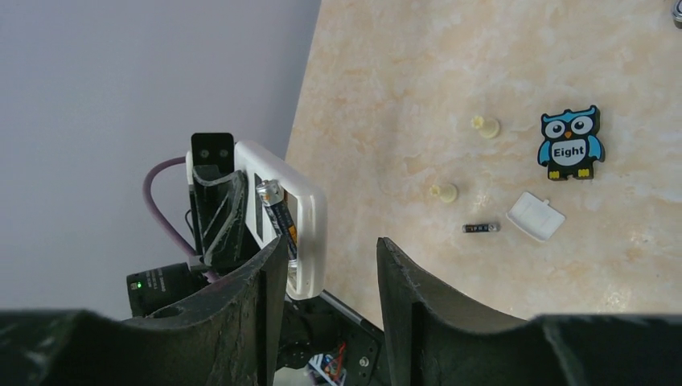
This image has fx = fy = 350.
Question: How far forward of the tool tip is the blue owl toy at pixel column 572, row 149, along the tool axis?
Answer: Roughly 6.7 in

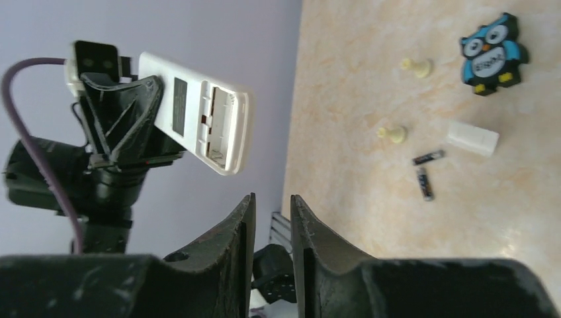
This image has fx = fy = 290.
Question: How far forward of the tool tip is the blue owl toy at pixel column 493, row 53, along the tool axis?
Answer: Roughly 7.1 in

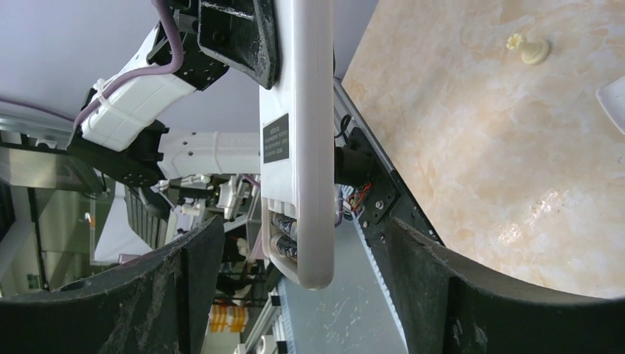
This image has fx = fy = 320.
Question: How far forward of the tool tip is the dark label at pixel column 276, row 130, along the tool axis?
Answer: Roughly 0.8 in

